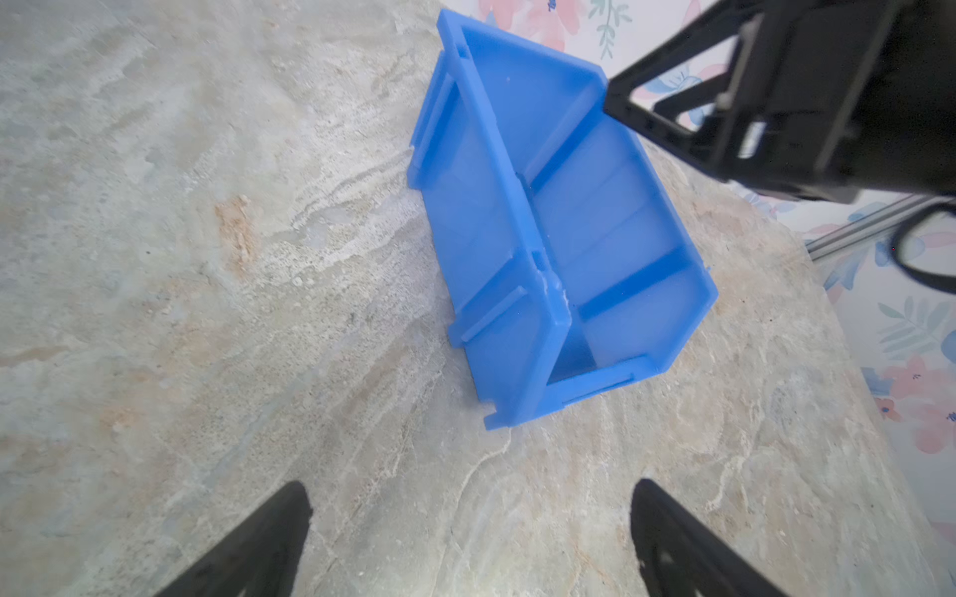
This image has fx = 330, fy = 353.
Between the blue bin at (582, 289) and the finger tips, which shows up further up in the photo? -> the blue bin at (582, 289)
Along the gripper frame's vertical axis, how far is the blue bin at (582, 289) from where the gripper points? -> down 3.9 centimeters
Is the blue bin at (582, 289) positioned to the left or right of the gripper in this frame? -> right
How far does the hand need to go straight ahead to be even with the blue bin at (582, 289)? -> 21.8 centimeters
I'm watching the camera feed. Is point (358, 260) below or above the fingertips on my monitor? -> above
